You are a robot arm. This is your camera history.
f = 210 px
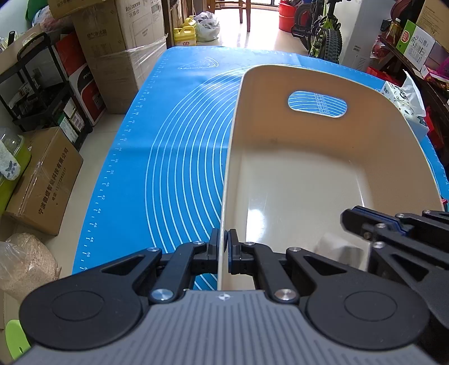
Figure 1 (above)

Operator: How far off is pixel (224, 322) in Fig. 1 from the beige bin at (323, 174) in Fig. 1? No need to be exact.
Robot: approx. 26 centimetres
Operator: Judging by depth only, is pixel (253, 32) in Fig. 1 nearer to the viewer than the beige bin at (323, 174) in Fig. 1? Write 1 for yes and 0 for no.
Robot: 0
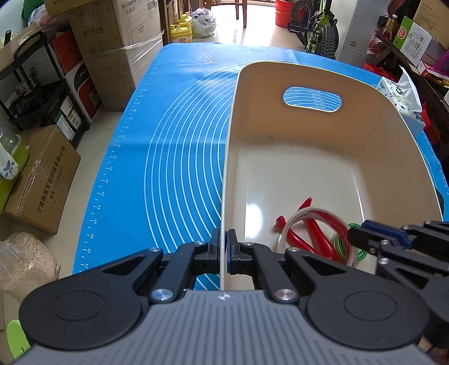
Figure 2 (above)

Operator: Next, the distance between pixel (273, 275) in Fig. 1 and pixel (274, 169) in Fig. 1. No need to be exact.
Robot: approx. 21 centimetres
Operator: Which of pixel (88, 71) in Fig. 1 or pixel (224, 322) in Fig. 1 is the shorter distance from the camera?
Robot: pixel (224, 322) in Fig. 1
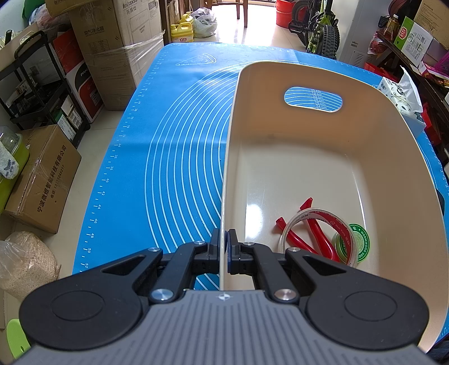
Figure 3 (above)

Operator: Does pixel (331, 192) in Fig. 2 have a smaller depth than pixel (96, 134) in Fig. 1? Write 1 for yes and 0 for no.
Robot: 1
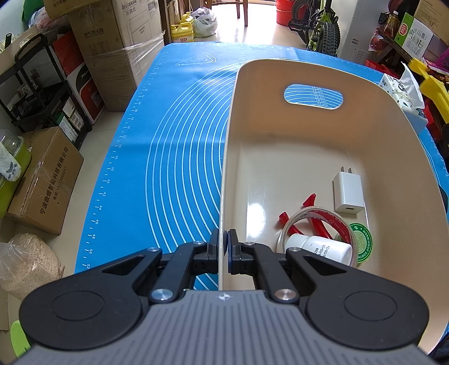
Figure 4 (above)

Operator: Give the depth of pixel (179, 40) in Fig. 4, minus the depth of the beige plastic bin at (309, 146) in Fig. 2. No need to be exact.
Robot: 84 centimetres
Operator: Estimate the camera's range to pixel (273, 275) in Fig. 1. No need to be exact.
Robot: approx. 7 centimetres
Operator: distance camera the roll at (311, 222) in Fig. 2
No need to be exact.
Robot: approx. 22 centimetres
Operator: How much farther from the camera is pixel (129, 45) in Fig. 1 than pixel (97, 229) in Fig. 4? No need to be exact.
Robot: 42 centimetres
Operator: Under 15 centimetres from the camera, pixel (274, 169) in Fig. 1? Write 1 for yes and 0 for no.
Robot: 0
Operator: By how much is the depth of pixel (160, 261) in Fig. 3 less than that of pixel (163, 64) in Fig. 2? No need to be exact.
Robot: 31 centimetres
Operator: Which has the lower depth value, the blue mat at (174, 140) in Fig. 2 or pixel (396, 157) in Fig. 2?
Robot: pixel (396, 157) in Fig. 2
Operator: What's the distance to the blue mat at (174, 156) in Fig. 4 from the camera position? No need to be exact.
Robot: approx. 27 centimetres
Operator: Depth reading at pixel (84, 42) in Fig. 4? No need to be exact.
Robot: approx. 58 centimetres
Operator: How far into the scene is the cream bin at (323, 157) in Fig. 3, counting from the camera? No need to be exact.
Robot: approx. 27 centimetres
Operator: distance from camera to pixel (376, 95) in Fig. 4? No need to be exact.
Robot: approx. 20 centimetres
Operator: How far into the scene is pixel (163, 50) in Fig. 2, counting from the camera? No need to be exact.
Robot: approx. 43 centimetres
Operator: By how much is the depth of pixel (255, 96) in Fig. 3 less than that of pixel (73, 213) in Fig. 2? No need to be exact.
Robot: 46 centimetres
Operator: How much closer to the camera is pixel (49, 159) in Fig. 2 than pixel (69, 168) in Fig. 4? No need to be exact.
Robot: 13 centimetres
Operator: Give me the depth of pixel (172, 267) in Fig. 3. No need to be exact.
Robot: approx. 8 centimetres
